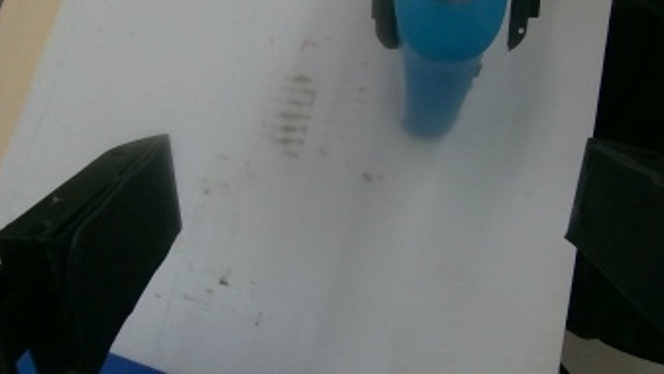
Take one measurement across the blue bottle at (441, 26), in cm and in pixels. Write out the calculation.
Physical size ≈ 4.7 cm
Edges: (397, 26), (499, 26)
Apparent size = 499 - 397 = 102 px
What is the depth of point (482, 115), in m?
0.344
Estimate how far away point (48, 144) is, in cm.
39.5
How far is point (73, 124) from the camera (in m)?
0.395
